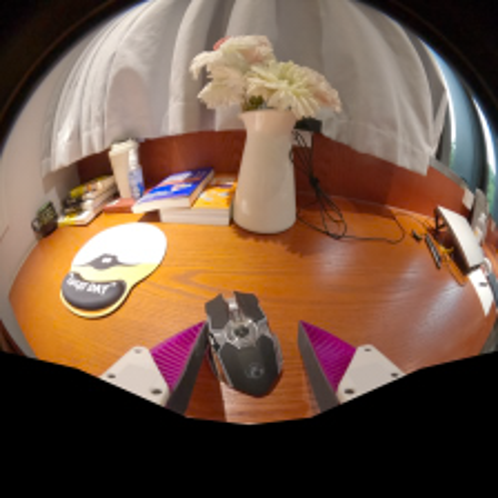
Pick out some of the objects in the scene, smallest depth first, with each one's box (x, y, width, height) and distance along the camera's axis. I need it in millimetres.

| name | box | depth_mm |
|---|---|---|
| white router | [338, 345, 67, 57] | 70 |
| white router | [100, 347, 69, 60] | 71 |
| mouse pad | [60, 222, 107, 96] | 248 |
| white vase | [233, 109, 63, 124] | 326 |
| book | [160, 173, 76, 52] | 369 |
| book | [131, 167, 82, 46] | 390 |
| clear plastic bottle | [129, 149, 16, 51] | 410 |
| book | [102, 198, 34, 15] | 422 |

